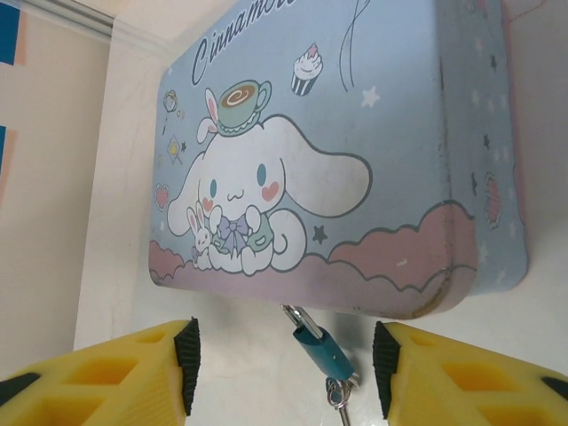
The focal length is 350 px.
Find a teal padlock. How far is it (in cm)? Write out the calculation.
Pixel: (314, 339)
Endpoints: (305, 351), (328, 332)
Apparent size = √((328 - 305)² + (351 - 332)²) = 30 px
Actual size ≈ 1.4 cm
Depth = focal length · actual size / apparent size = 350 · 1.4 / 30 = 16.3 cm
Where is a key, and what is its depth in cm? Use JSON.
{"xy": [338, 390], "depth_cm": 17.8}
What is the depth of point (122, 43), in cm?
58.0
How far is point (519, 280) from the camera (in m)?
0.125
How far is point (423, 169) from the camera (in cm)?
8.3
